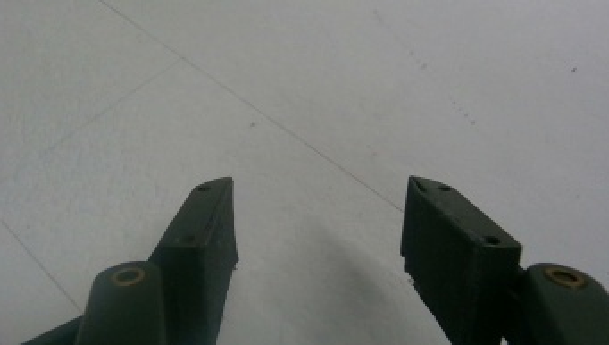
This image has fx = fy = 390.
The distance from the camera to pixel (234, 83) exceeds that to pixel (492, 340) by 0.092 m.
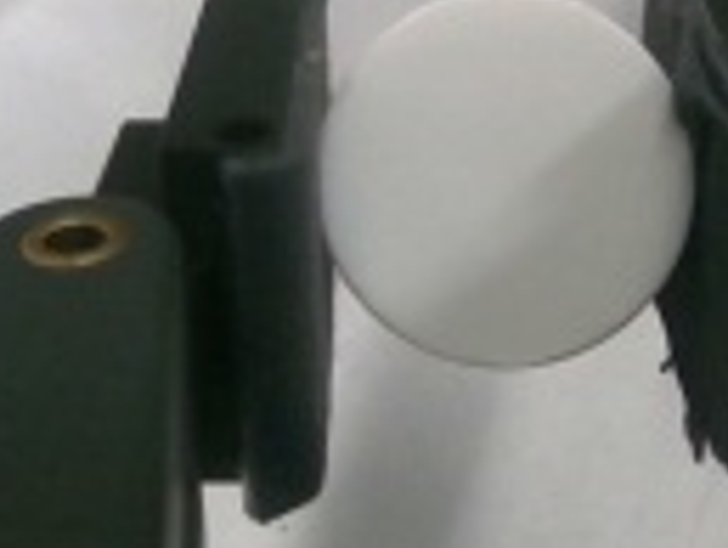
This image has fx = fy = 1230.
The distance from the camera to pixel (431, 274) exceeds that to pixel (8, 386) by 0.035 m.
